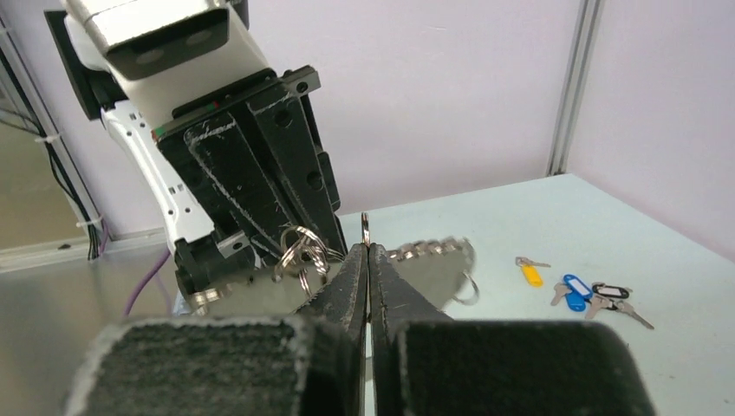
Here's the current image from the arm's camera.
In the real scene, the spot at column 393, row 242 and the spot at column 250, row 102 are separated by 0.54 m, point to point.
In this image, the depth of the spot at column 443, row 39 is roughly 0.72 m.
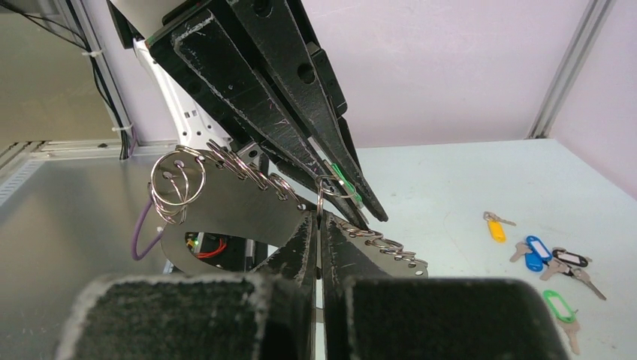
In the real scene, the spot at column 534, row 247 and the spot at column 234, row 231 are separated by 0.53 m, point to point.
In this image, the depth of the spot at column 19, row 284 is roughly 0.46 m.
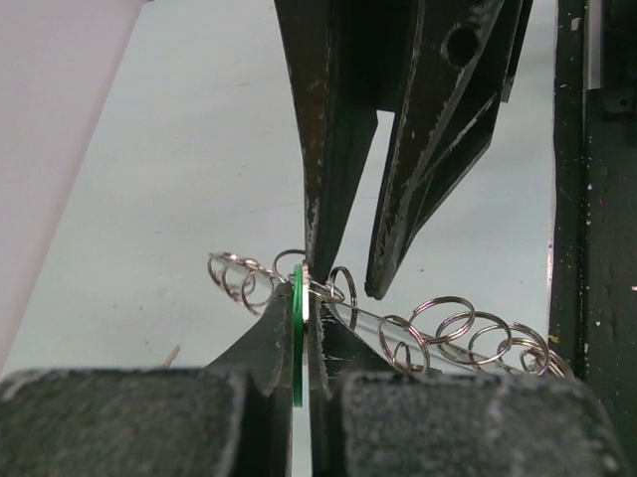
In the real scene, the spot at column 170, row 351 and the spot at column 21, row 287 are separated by 0.32 m, point to point.
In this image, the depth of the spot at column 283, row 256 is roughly 0.48 m.
